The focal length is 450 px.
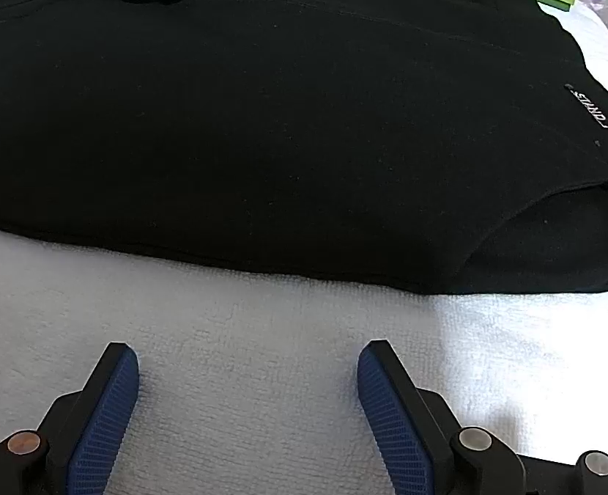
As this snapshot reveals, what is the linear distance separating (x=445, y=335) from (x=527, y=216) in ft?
0.183

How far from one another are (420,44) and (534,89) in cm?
6.8

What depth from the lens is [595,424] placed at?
0.114 meters

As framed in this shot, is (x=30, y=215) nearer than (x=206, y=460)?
No

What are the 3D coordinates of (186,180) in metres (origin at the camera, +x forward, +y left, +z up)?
(0.154, 0.041, 0.024)

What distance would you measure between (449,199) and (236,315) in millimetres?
81

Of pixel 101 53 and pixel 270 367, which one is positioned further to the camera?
pixel 101 53

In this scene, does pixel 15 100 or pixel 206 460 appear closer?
pixel 206 460

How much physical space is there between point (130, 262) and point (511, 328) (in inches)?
5.02

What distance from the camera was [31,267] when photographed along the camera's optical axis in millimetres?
136

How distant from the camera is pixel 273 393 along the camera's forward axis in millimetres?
118

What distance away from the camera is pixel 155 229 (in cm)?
14.3

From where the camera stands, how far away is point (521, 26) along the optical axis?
10.93 inches

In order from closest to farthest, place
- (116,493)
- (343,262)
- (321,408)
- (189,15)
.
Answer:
1. (116,493)
2. (321,408)
3. (343,262)
4. (189,15)

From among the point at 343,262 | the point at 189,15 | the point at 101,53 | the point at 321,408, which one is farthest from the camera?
the point at 189,15

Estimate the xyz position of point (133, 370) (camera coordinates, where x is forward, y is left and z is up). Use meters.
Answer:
(0.109, 0.044, -0.033)

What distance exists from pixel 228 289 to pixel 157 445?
0.173 ft

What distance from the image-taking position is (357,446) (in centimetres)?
11.0

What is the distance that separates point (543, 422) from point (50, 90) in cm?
24.7

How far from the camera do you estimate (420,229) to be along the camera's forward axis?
141mm

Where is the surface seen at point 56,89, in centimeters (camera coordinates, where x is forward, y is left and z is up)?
(18.8, 12.0, 7.8)

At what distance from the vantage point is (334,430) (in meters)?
0.113

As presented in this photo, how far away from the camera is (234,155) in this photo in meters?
0.161
